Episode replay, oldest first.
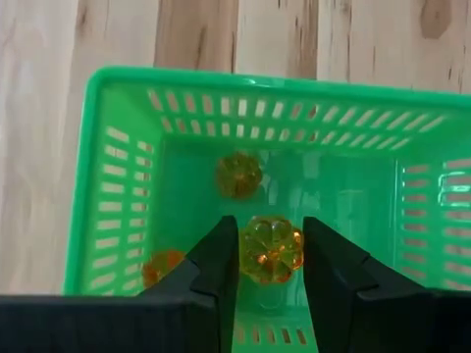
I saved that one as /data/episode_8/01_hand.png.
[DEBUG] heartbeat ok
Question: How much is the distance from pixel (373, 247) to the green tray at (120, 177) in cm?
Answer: 12.5 centimeters

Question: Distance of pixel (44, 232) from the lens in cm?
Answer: 15.9 centimeters

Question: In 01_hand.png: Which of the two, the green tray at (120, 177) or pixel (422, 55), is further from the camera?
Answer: pixel (422, 55)

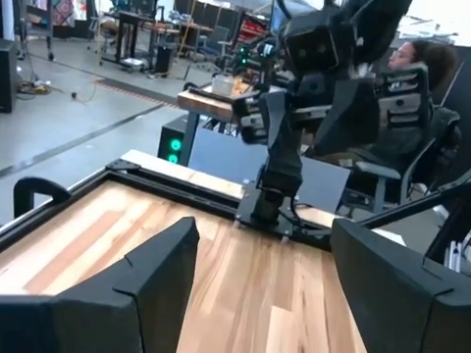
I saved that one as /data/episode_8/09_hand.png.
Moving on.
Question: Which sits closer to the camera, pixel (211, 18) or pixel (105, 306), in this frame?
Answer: pixel (105, 306)

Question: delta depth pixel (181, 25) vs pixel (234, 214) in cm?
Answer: 464.5 centimeters

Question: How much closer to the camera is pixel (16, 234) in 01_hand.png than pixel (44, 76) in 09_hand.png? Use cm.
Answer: 411.4 centimeters

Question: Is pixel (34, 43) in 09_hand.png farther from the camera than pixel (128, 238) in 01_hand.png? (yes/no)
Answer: yes

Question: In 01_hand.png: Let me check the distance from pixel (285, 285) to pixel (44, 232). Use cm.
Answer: 12.3 centimeters

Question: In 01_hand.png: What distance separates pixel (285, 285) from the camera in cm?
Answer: 15.6 centimeters

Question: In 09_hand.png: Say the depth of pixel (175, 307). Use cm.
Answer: 8.3 centimeters

